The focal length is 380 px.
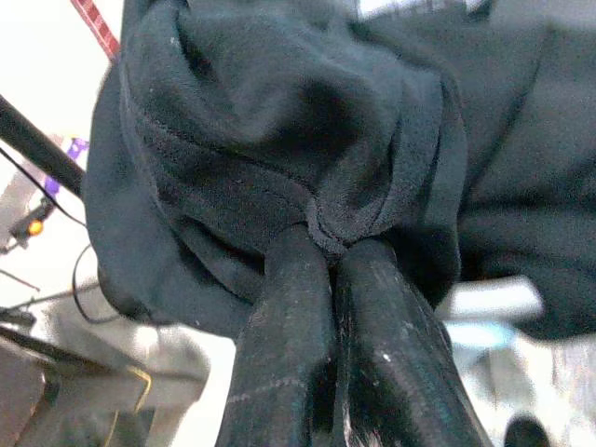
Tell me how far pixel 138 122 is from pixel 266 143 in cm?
3.2

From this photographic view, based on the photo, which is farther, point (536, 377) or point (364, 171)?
point (536, 377)

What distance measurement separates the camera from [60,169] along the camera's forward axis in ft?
1.672

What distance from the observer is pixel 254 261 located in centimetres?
10.9

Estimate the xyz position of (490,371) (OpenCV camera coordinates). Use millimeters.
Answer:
(327, 260, 652)

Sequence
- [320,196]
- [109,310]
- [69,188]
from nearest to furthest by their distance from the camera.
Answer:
[320,196] < [69,188] < [109,310]

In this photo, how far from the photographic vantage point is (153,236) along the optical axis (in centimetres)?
12.8

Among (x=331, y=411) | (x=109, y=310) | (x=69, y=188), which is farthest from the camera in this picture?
(x=109, y=310)

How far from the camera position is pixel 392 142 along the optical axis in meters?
0.079

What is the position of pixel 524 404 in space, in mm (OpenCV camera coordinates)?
(376, 309, 630)

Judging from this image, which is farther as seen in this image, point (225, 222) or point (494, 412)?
point (494, 412)

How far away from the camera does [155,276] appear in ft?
0.417

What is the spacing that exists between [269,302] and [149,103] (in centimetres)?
5.5

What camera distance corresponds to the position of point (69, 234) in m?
0.838

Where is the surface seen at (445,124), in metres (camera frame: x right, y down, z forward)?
(0.035, -0.024, 0.091)

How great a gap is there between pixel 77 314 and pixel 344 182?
85.7cm

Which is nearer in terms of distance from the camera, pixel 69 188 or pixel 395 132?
pixel 395 132

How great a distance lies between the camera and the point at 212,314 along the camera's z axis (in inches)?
4.78

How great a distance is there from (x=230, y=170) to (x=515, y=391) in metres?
0.733

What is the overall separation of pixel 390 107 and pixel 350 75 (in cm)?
1.0

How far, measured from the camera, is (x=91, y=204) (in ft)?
0.442

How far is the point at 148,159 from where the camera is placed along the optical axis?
0.094 meters

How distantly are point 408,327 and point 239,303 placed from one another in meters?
0.071
